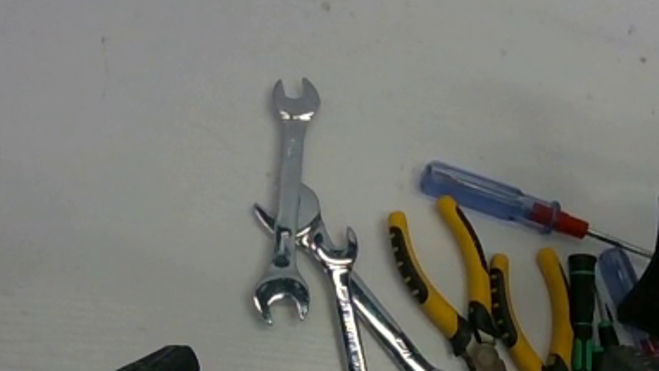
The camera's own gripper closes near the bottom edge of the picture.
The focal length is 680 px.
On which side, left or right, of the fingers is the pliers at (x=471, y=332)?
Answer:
right
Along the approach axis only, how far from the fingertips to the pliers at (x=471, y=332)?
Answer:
approx. 15.7 centimetres
